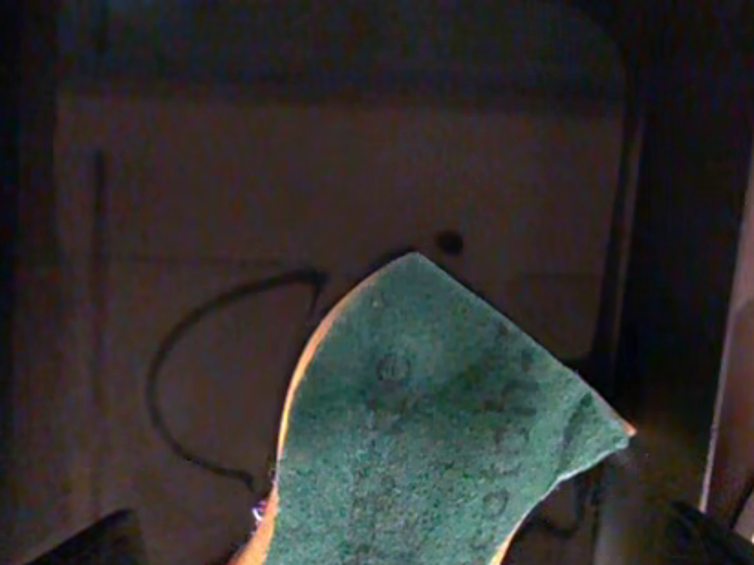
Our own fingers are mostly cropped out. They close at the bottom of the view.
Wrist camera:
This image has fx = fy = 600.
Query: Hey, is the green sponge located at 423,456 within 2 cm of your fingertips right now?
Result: No
